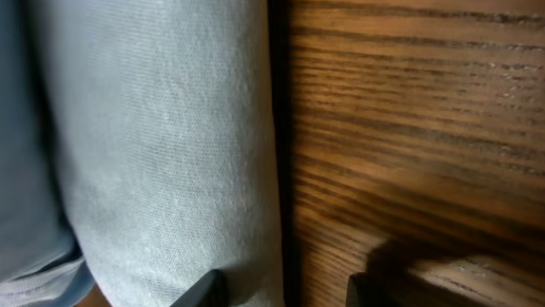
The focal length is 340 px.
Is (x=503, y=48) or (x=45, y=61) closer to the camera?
(x=503, y=48)

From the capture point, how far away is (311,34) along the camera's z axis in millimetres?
87

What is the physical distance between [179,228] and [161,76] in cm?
3.9

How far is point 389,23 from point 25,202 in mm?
121

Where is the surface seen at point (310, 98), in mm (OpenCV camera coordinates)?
(10, -15, 92)

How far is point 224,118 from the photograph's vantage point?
0.260 feet

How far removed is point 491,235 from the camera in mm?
71

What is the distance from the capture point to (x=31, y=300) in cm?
13.0

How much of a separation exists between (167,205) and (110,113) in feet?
0.093

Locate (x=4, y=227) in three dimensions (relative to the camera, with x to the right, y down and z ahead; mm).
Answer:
(-84, 23, 109)

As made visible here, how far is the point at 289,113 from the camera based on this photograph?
0.098m

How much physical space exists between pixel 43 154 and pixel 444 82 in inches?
4.81

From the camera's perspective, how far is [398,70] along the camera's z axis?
7.5cm

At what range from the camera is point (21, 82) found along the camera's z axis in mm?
108

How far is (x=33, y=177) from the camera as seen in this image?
114 mm

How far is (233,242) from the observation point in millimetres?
89

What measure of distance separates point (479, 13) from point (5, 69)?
0.409 ft

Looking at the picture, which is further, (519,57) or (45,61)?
(45,61)

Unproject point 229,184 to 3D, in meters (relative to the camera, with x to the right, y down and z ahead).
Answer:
(-0.010, 0.008, 0.084)

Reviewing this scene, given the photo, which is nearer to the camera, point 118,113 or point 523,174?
point 523,174

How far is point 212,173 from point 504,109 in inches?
2.51
